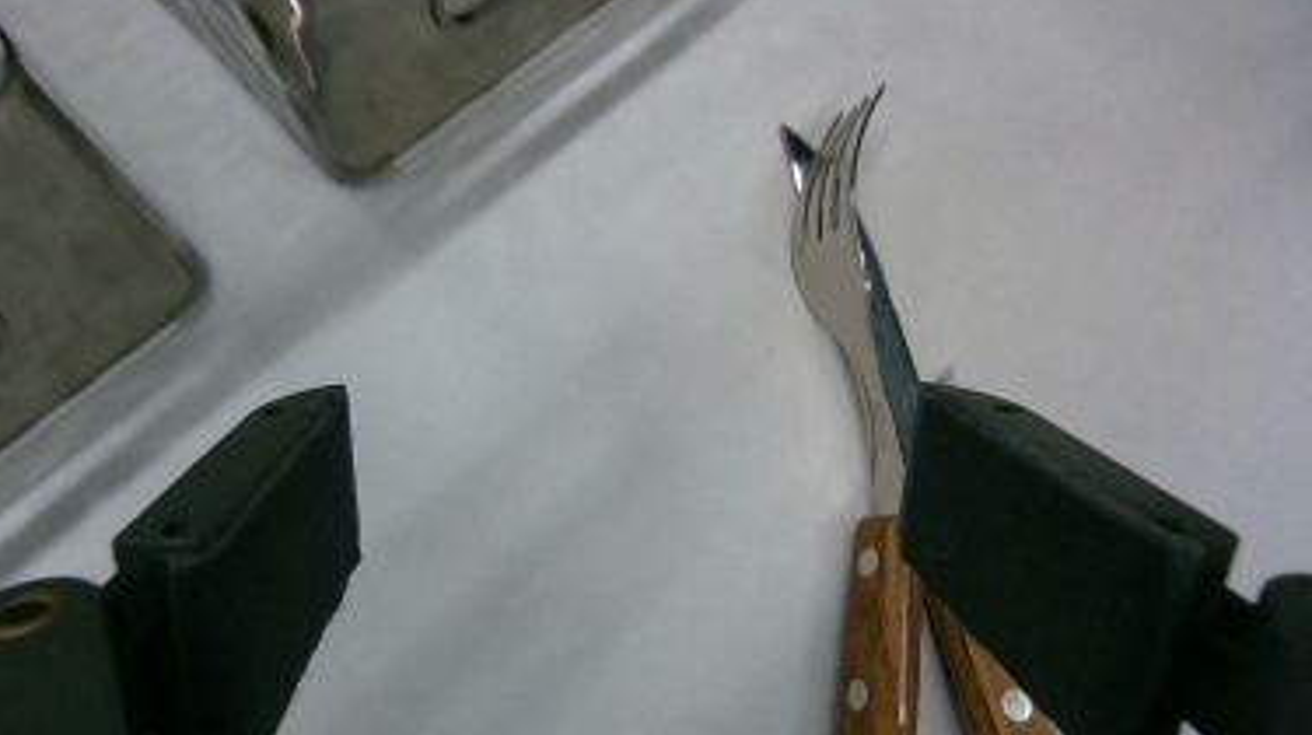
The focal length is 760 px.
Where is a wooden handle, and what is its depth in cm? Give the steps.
Pixel: (883, 635)
Opposite edges: (844, 653), (917, 656)
Apparent span = sqrt((917 - 844)**2 + (656 - 653)**2) = 73 px
Actual span ~ 1.4 cm
Depth = focal length * actual span / apparent span = 760 * 1.4 / 73 = 14.6 cm
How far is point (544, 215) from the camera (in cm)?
19.1
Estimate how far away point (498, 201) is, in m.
0.19
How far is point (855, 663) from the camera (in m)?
0.16
